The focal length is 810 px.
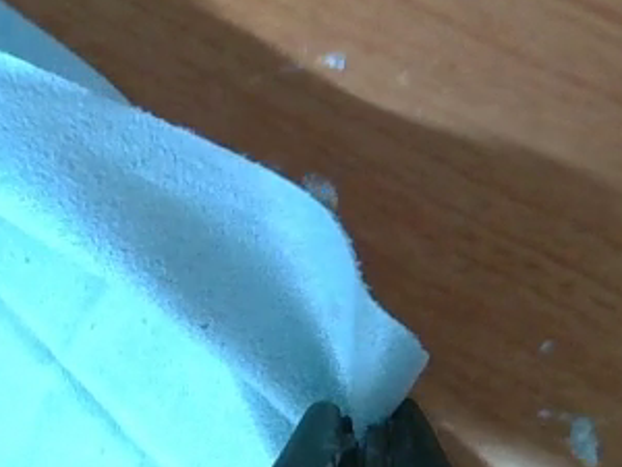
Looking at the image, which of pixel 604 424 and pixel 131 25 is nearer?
pixel 604 424

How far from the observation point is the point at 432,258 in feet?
0.363

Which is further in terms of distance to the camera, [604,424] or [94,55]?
[94,55]

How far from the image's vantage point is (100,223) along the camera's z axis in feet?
0.366

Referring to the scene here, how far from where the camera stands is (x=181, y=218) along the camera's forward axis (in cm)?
11.1

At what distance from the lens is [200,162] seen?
0.368ft

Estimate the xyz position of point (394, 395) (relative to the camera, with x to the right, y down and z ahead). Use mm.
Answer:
(10, 18, 95)

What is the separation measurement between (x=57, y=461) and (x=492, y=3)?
0.359ft

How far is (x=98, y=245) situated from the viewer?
0.111m

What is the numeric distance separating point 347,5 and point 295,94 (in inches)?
0.58

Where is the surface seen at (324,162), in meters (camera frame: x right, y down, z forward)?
(0.002, -0.010, 0.116)

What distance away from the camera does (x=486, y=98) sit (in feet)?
0.338

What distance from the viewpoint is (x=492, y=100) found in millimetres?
103

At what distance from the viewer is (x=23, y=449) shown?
154 millimetres

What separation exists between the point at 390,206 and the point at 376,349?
2.4cm

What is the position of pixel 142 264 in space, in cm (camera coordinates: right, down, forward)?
(-2.2, 0.4, 11.0)

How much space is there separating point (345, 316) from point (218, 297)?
1.9 centimetres

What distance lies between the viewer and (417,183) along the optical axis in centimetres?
11.0
